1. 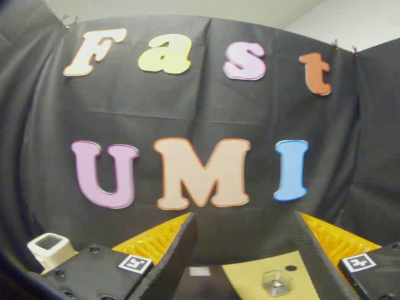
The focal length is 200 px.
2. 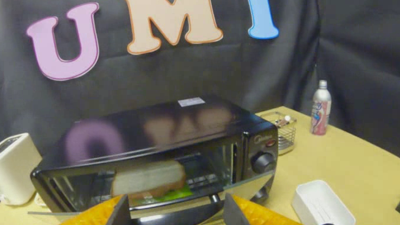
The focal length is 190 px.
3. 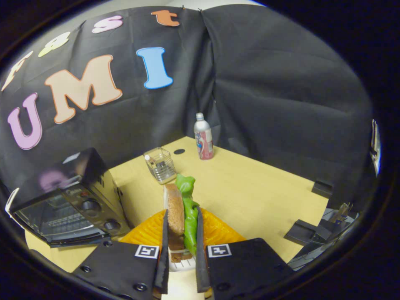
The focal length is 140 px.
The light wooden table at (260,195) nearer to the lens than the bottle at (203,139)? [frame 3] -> Yep.
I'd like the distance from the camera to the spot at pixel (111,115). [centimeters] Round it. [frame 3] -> Approx. 55cm.
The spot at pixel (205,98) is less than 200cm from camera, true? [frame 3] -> Yep.
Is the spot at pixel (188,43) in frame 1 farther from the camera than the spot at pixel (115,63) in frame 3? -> Yep.
